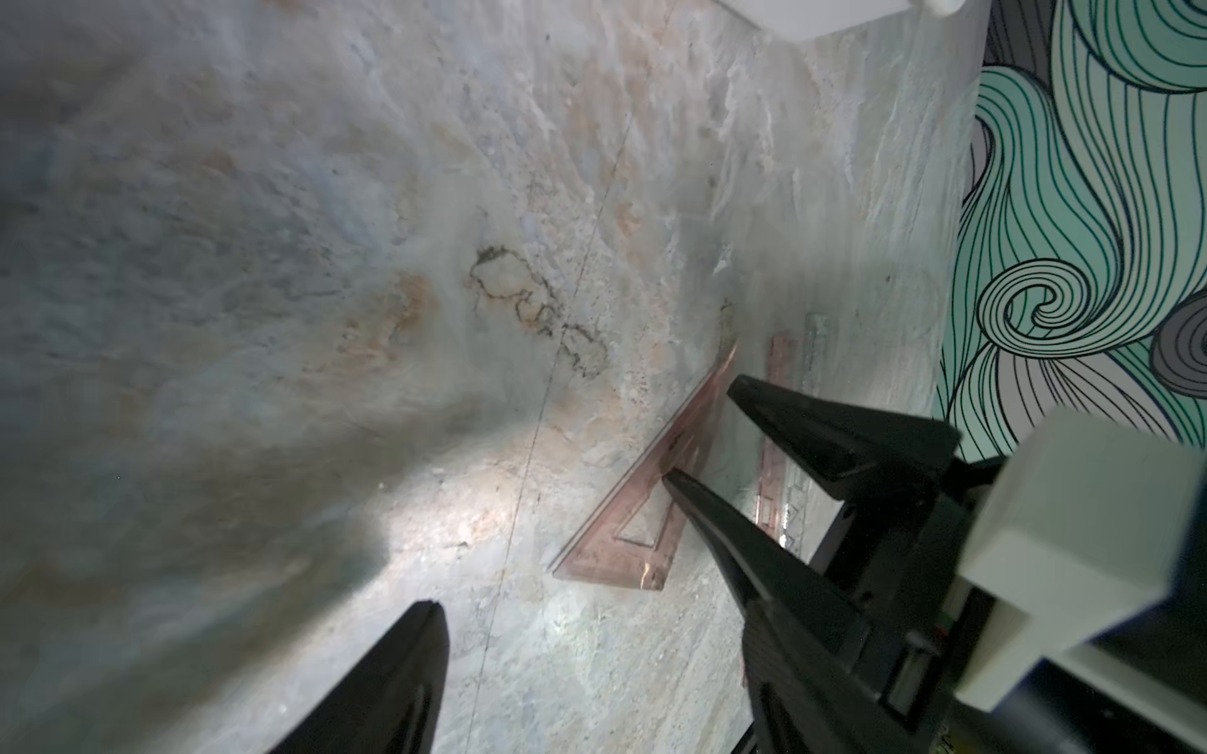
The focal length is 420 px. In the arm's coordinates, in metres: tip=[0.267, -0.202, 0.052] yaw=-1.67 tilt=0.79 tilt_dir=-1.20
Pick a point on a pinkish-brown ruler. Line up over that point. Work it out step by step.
Pinkish-brown ruler: pixel (601, 558)
Where the gripper would land: (495, 543)
Gap right in the picture ≈ 0.044 m
Gap up in the picture ≈ -0.023 m
Picture right, in the arm's axes = (cos(yaw), sin(yaw)) = (cos(-1.67), sin(-1.67)) = (-0.099, -0.995)
Picture up, in the arm's axes = (-sin(yaw), cos(yaw)) = (0.995, -0.099)
Move = gap right × picture right + gap up × picture up = 0.044 × (-0.099, -0.995) + (-0.023) × (0.995, -0.099) = (-0.027, -0.042) m
Goal = tip + move = (0.267, -0.202) + (-0.027, -0.042) = (0.240, -0.244) m
Length of the move = √((-0.027)² + (-0.042)²) = 0.050 m
Lined up before moving (within 0.02 m)? 0.050 ≥ 0.02, so no
